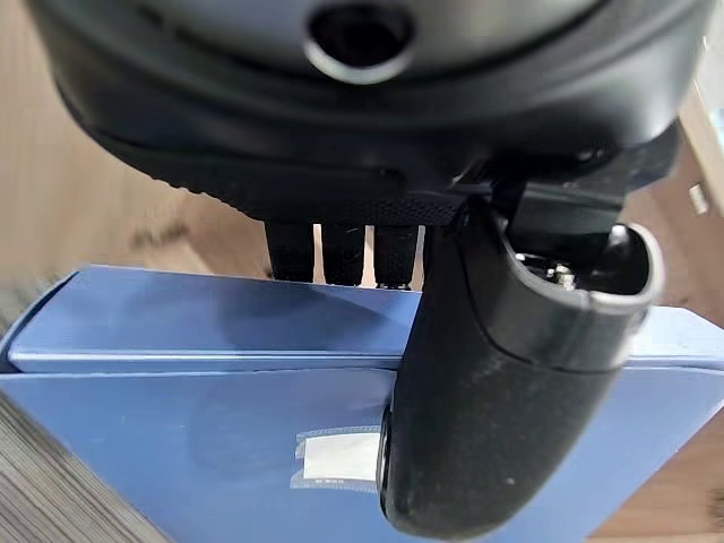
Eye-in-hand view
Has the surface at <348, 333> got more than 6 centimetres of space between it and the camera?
Yes.
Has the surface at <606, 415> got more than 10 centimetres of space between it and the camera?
Yes.
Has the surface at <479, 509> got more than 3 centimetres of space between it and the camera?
Yes.
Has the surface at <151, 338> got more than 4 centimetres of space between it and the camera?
Yes.
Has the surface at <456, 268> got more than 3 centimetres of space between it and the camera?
Yes.
